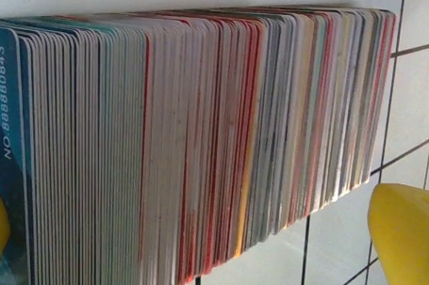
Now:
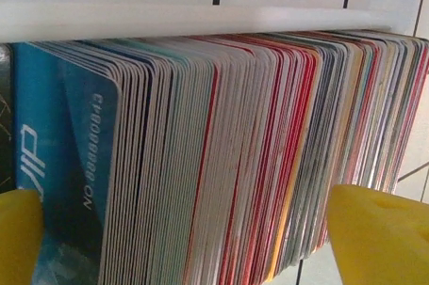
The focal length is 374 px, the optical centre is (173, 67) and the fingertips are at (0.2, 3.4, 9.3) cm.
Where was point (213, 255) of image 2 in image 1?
[169, 228]
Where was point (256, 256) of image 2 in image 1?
[219, 231]
